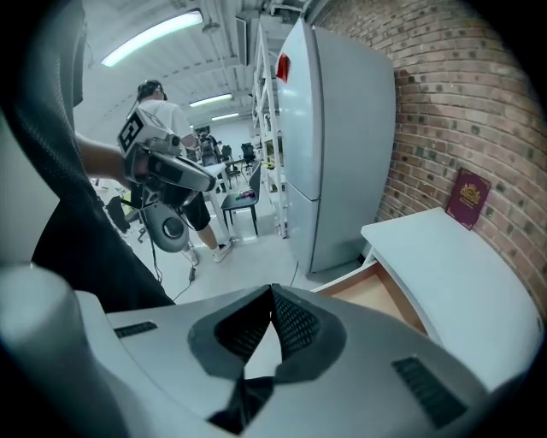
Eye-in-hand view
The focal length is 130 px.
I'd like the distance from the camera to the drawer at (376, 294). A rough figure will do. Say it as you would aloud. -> thirty-five centimetres
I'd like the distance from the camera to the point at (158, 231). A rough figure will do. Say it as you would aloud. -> sixty-eight centimetres
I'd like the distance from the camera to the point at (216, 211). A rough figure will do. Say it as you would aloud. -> one hundred twenty-three centimetres
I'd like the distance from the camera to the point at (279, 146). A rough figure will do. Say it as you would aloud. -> ninety-nine centimetres
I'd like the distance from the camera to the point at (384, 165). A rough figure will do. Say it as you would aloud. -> fifty-seven centimetres
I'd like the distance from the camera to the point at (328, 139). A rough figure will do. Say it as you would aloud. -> forty-seven centimetres
